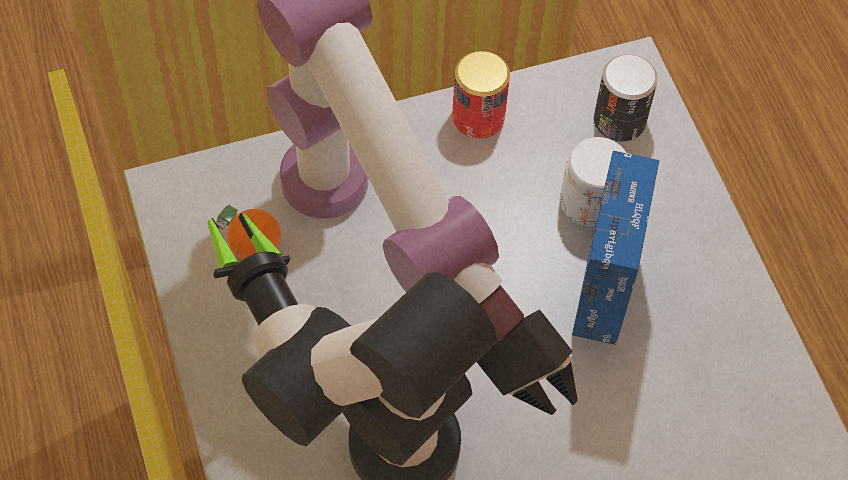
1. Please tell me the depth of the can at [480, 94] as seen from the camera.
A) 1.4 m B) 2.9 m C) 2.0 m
C) 2.0 m
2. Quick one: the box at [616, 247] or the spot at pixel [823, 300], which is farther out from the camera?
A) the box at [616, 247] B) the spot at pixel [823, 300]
B) the spot at pixel [823, 300]
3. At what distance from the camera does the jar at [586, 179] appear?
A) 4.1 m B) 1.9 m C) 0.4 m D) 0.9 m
B) 1.9 m
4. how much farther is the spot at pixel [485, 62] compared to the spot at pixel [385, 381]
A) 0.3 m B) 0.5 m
B) 0.5 m
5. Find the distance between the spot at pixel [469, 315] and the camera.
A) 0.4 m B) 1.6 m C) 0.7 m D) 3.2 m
B) 1.6 m
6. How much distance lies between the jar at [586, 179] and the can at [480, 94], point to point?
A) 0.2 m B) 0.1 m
A) 0.2 m
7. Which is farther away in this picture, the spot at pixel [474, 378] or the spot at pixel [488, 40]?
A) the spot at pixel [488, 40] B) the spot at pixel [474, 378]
A) the spot at pixel [488, 40]
